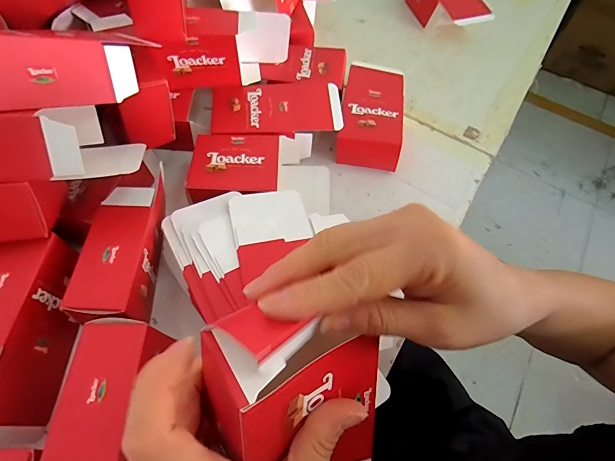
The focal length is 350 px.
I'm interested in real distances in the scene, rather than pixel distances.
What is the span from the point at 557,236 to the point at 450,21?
1.04 m

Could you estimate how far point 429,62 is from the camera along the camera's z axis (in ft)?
1.94

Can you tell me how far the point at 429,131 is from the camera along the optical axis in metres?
0.52

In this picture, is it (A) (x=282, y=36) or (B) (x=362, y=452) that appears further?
(A) (x=282, y=36)

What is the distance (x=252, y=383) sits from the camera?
146 millimetres

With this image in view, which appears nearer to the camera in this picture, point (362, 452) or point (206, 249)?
point (362, 452)

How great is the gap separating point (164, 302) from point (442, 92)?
496 millimetres

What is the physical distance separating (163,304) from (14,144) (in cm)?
19.3

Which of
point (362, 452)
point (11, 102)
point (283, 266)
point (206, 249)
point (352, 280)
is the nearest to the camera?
point (352, 280)

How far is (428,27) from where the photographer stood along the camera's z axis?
25.23 inches

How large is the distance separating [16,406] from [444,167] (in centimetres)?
52.1

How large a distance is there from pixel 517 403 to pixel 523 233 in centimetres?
60.4

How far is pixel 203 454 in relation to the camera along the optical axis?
14.0 centimetres

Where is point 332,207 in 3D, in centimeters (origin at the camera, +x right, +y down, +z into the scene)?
(3.1, -2.8, 44.3)

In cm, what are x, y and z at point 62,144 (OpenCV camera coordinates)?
(-19.2, -6.8, 27.9)

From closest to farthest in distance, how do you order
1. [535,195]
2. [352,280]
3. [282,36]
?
[352,280], [282,36], [535,195]

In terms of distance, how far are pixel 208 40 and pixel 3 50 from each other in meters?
0.20

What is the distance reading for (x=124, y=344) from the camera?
0.898 ft

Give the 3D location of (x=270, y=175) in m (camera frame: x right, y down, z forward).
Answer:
(-0.043, -0.063, 0.403)

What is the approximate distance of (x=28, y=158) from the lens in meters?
0.28

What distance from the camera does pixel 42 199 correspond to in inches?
11.51

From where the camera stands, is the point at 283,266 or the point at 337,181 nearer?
the point at 283,266

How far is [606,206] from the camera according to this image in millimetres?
1365
